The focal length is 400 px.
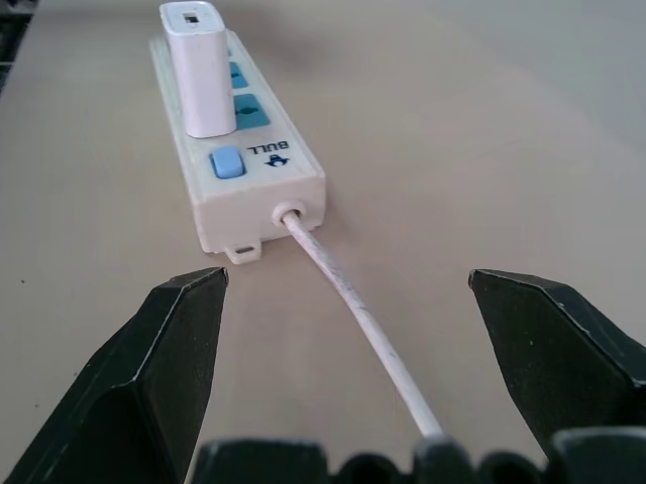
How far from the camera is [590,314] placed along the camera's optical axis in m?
0.07

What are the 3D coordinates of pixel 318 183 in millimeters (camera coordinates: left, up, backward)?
(0, 26, -179)

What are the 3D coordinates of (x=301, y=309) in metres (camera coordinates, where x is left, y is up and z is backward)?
(0.007, -0.030, -0.178)

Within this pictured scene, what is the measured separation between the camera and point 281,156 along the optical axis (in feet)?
0.60

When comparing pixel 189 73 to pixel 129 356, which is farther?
pixel 189 73

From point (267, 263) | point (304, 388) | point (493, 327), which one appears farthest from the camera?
point (267, 263)

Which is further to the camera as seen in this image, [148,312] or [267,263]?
[267,263]

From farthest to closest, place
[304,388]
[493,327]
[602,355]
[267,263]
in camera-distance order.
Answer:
1. [267,263]
2. [304,388]
3. [493,327]
4. [602,355]

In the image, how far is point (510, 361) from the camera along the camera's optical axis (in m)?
0.08

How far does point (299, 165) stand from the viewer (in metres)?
0.18

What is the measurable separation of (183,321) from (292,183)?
11.0 centimetres

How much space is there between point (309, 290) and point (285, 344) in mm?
32

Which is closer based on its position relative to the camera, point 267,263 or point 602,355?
point 602,355

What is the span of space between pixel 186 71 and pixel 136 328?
0.14 meters

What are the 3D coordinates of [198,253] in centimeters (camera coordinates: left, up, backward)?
(5.9, -0.6, -19.7)

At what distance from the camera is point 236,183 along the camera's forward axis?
0.17 meters

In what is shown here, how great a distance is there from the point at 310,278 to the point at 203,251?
2.19 inches

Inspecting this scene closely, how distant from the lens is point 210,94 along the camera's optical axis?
175mm

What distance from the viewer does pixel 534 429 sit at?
0.249ft

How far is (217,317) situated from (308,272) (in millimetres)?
99

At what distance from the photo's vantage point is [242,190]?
167mm

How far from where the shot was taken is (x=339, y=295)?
0.18m

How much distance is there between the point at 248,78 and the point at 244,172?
89 millimetres
